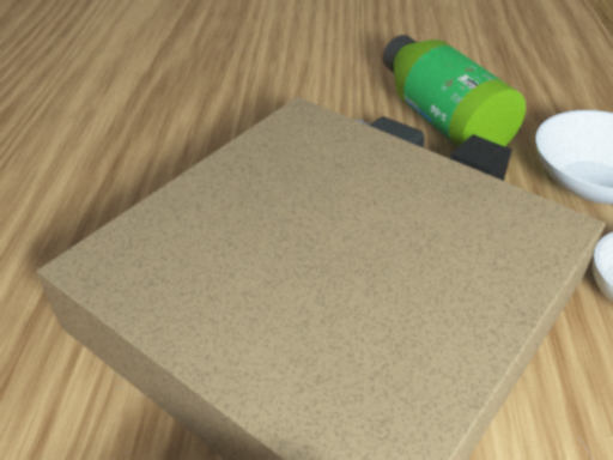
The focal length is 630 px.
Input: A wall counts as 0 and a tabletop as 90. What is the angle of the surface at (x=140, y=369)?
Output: 0 degrees.
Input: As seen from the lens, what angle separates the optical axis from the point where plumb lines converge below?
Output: 47 degrees.
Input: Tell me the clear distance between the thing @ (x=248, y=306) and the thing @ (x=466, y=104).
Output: 5 cm.
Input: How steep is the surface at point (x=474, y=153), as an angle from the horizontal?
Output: 0 degrees.
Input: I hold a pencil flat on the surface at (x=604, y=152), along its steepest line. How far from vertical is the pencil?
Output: 48 degrees.
